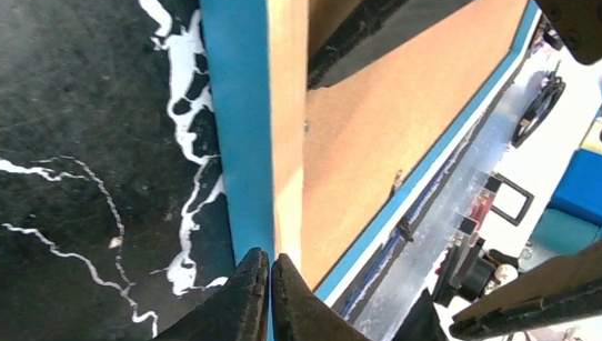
Q: does pixel 513,146 sit closer to the lens than pixel 187,27 does
[A] Yes
[B] No
A: B
Q: does pixel 78,296 sit closer to the lens than pixel 391,256 does
[A] Yes
[B] No
A: A
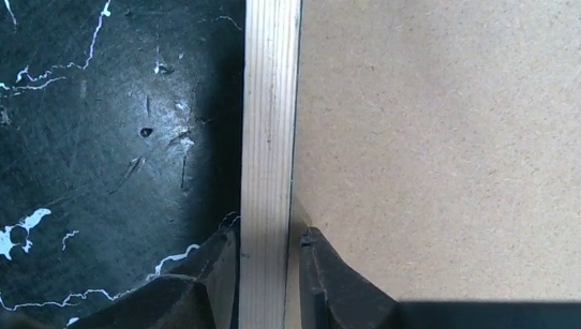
Q: does pixel 210,309 sit closer to the lens than pixel 129,3 does
[A] Yes
[B] No
A: A
